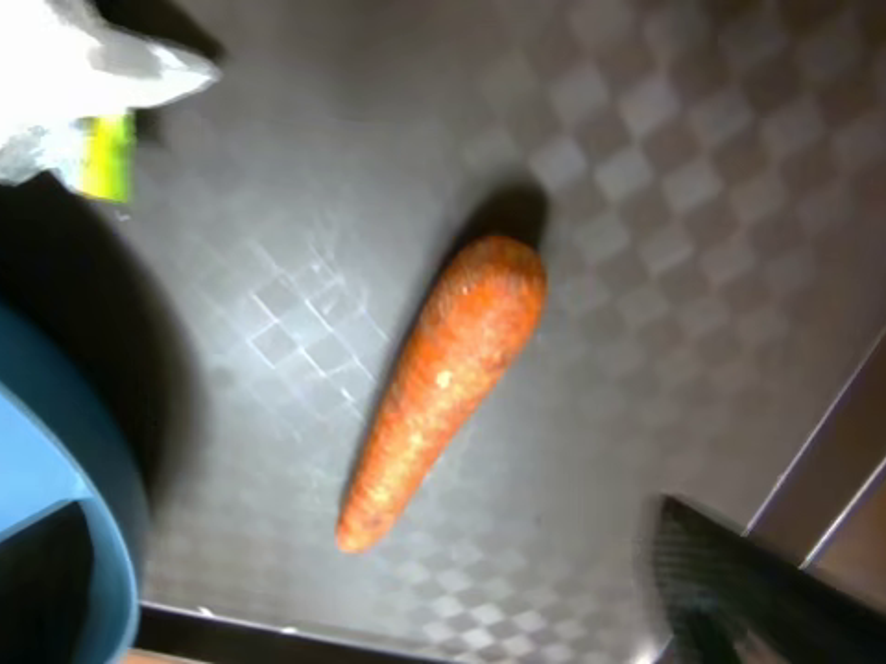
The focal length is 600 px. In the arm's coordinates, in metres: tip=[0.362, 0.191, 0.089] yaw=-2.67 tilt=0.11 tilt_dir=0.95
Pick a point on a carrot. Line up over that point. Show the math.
Carrot: pixel (484, 305)
Going straight down, the gripper lands at: (390, 295)
Error right in the picture ≈ 0.025 m
Error up in the picture ≈ 0.011 m
Picture right, in the arm's axes = (cos(yaw), sin(yaw)) = (cos(-2.67), sin(-2.67)) = (-0.891, -0.454)
Picture up, in the arm's axes = (-sin(yaw), cos(yaw)) = (0.454, -0.891)
Move = error right · picture right + error up · picture up = 0.025 · (-0.891, -0.454) + 0.011 · (0.454, -0.891) = (-0.017, -0.021) m
Goal = tip + move = (0.362, 0.191) + (-0.017, -0.021) = (0.345, 0.170) m
Length of the move = √((-0.017)² + (-0.021)²) = 0.027 m
Lined up before the move (within 0.02 m)? 0.027 ≥ 0.02, so no
